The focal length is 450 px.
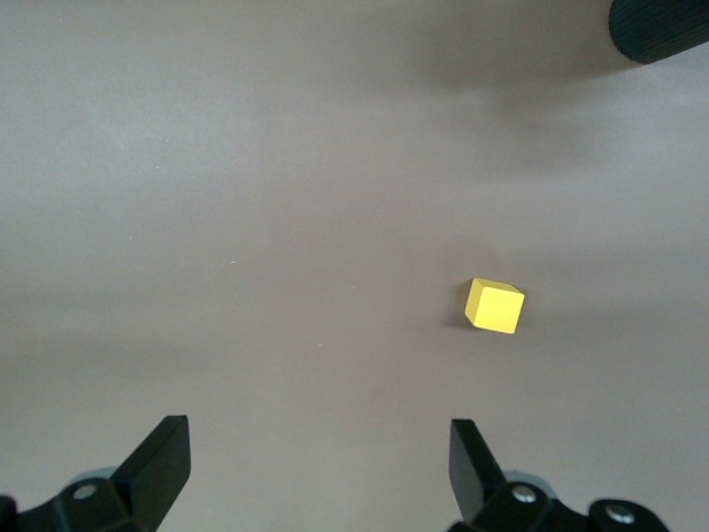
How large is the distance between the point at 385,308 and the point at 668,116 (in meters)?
0.401

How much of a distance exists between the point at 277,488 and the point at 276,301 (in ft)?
0.910

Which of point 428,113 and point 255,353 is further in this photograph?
point 255,353

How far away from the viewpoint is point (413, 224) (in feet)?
1.788

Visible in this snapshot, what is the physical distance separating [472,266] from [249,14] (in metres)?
0.393

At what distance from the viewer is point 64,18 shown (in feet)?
1.652

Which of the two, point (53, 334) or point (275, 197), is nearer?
point (275, 197)

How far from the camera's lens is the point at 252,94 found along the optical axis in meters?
0.517

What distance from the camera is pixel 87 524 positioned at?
95mm

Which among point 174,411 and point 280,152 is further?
point 174,411

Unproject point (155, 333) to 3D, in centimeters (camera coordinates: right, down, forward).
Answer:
(-26.1, 8.9, 58.0)

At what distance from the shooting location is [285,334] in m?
0.577

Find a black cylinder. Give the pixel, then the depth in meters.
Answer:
(667, 20), 0.405 meters

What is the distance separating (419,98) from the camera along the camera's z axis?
0.515 meters

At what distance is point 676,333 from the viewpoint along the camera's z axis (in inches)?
22.37

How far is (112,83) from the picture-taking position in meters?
0.516

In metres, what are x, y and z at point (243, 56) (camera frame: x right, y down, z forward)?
(-0.128, -0.240, 0.509)

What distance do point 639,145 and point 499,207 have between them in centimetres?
17.7
